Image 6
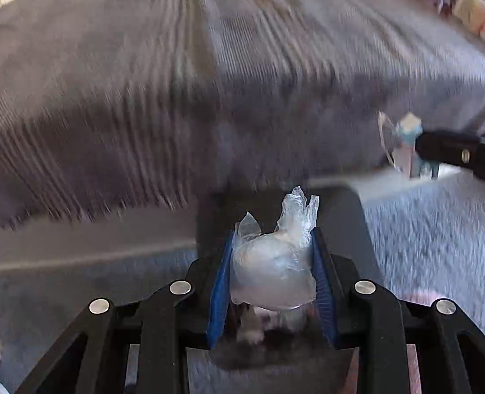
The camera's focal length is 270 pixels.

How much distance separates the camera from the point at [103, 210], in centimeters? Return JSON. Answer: {"estimate_cm": 27.1}
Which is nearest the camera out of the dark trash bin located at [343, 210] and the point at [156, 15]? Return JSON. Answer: {"estimate": "point at [156, 15]"}
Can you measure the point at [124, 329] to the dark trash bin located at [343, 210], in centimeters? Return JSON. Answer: {"estimate_cm": 28.0}
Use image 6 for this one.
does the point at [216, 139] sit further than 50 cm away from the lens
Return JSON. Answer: {"estimate": false}
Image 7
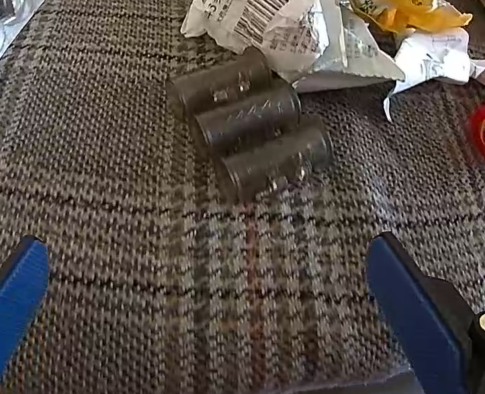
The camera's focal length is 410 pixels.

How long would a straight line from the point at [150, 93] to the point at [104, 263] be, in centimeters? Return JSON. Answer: {"estimate_cm": 7.3}
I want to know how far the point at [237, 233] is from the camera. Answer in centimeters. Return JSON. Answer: {"estimate_cm": 13.9}
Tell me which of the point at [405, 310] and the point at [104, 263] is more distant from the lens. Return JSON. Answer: {"estimate": "point at [104, 263]"}
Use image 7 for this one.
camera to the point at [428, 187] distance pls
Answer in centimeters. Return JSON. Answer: {"estimate_cm": 16.1}
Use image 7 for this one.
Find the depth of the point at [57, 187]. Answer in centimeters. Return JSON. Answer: {"estimate_cm": 13.5}
